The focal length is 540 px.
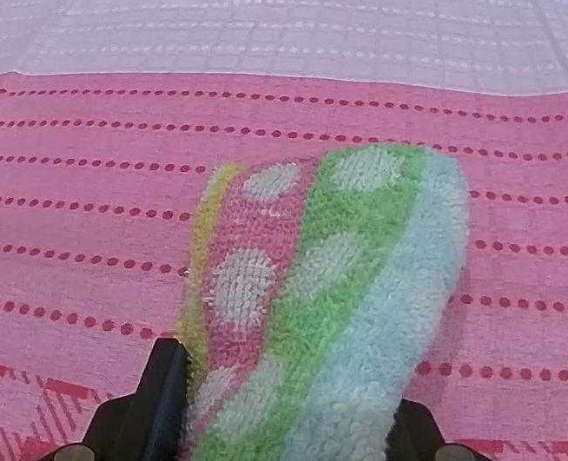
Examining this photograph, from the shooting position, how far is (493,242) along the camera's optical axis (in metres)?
0.148

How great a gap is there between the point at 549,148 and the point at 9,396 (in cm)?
18.7

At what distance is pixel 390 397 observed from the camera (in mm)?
85

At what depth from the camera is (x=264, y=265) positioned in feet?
0.347

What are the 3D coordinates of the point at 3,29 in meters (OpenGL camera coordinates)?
(-0.150, 0.108, -0.245)

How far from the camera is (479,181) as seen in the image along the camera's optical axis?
16.3 cm

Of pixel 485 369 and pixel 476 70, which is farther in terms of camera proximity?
pixel 476 70

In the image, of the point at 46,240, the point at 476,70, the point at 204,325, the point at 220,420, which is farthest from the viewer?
the point at 476,70

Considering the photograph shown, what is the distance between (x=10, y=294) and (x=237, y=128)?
93 mm

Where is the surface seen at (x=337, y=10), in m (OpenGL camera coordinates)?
(0.025, 0.101, -0.233)

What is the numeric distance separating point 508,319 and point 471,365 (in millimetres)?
18

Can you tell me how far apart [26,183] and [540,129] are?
18.5 centimetres

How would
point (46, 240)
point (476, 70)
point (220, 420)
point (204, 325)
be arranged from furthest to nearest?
1. point (476, 70)
2. point (46, 240)
3. point (204, 325)
4. point (220, 420)

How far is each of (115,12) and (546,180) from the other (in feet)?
0.691

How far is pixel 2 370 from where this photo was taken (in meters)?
0.126

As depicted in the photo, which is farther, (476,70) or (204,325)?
(476,70)

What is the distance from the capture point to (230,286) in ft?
0.353

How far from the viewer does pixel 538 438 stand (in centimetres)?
11.0

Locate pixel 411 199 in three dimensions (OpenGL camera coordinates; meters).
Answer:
(0.025, 0.006, -0.104)

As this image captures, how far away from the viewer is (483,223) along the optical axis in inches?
5.99

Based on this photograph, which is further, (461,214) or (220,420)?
(461,214)

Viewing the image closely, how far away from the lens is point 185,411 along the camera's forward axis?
9.4cm

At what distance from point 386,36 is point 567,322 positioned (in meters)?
0.143
